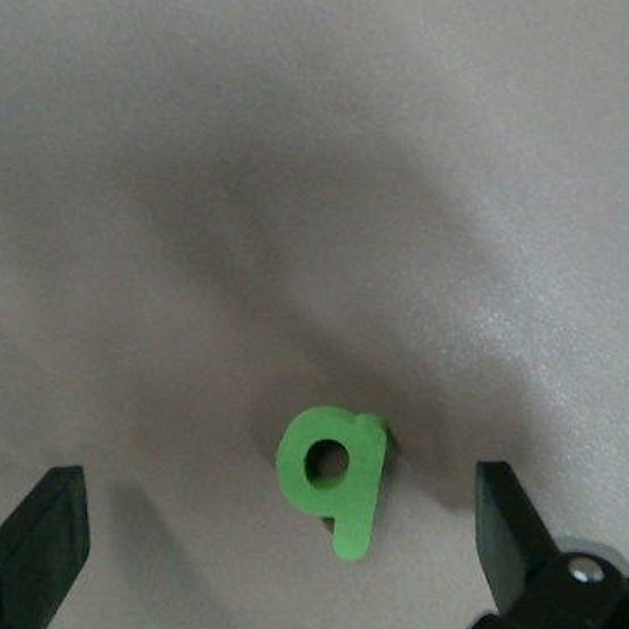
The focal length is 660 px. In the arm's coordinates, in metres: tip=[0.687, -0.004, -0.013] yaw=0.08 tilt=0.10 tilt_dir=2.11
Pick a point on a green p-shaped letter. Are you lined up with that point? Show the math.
Green p-shaped letter: pixel (346, 496)
Going straight down, the gripper lands at: (282, 474)
Error right in the image ≈ 0.016 m
Error up in the image ≈ 0.000 m
Image right, in the arm's axes = (cos(yaw), sin(yaw)) = (cos(0.08), sin(0.08)) = (0.997, 0.080)
Image up, in the arm's axes = (-sin(yaw), cos(yaw)) = (-0.080, 0.997)
Move = error right * image right + error up * image up = 0.016 * (0.997, 0.080) + 0.000 * (-0.080, 0.997) = (0.016, 0.001) m
Goal = tip + move = (0.687, -0.004) + (0.016, 0.001) = (0.703, -0.003) m
Length of the move = sqrt(0.016^2 + 0.001^2) = 0.016 m
Lined up (within 0.02 m)? 0.016 < 0.02, so yes
